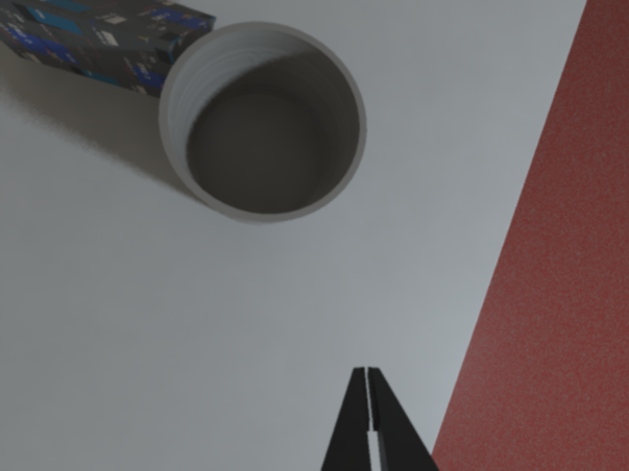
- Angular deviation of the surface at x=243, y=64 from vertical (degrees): 3°
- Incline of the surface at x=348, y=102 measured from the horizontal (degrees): 88°
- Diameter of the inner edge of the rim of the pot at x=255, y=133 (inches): 4.4 inches
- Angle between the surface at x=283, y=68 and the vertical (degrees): 3°
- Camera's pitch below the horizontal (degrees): 80°
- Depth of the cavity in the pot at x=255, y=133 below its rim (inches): 3.4 inches
